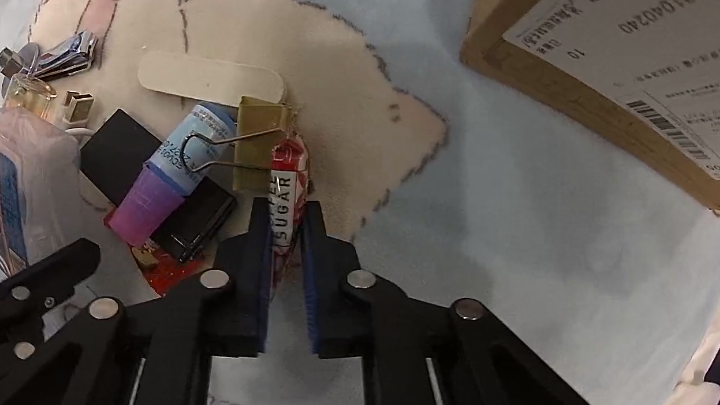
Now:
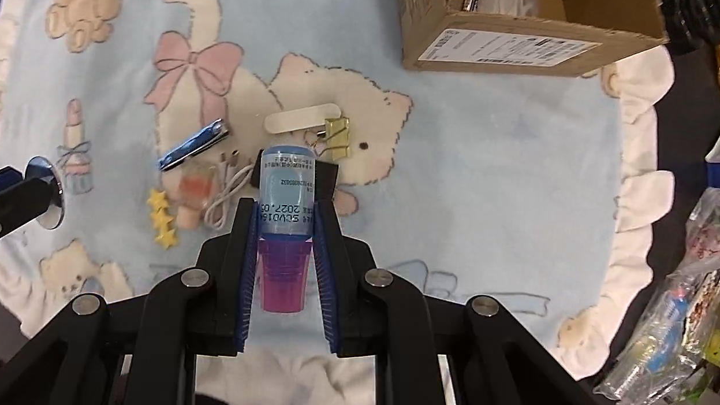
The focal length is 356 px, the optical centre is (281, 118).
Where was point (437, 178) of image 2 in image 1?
hidden
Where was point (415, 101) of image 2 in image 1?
[454, 137]
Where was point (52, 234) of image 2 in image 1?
out of view
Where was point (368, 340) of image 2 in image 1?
on the gripper
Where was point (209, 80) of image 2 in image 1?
out of view
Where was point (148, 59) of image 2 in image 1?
out of view
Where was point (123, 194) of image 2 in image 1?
out of view
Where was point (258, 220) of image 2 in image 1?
moved
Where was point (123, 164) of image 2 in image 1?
out of view
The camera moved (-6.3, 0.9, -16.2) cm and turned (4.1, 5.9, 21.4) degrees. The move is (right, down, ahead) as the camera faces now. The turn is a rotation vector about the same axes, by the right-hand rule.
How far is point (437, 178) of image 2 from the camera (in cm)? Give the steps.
Match in image 1: hidden, so can't triangulate
Estimated depth ≈ 27.7 cm
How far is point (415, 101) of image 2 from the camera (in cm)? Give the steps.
Match in image 1: (454, 137)
Lens distortion: too large to triangulate
Estimated depth ≈ 28.7 cm
